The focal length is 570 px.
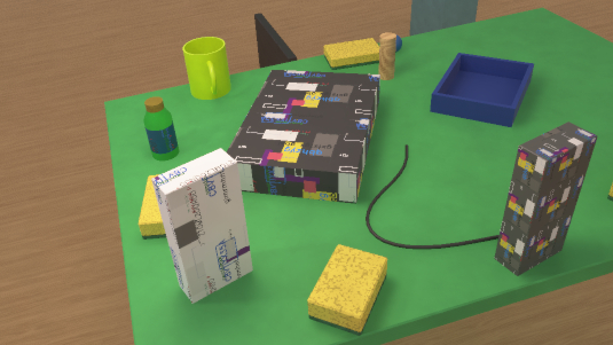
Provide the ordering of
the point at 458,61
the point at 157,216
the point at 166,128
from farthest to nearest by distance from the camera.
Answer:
the point at 458,61, the point at 166,128, the point at 157,216

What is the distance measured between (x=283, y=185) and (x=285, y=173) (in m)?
0.023

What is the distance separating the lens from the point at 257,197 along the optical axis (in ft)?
2.859

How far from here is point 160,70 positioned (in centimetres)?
278.6

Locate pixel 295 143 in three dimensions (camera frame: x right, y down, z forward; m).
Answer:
(-0.018, -0.045, 0.883)

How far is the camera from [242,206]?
682 millimetres

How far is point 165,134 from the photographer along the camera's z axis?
932 millimetres

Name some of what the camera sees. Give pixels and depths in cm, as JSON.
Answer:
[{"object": "bottle", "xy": [159, 130], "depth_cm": 92.3}, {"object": "box", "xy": [204, 222], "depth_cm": 65.6}]

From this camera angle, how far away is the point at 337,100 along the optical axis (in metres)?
0.982

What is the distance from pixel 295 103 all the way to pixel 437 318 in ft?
1.459

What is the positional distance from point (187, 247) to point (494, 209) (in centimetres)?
44.2

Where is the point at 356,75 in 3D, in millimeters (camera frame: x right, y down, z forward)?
(91, -179, 1050)

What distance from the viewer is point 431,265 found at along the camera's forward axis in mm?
749

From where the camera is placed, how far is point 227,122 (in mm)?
1050

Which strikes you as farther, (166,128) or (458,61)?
(458,61)

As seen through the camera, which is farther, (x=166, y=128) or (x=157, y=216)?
(x=166, y=128)

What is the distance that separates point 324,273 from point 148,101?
42.9cm

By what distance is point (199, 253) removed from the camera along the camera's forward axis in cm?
67.5
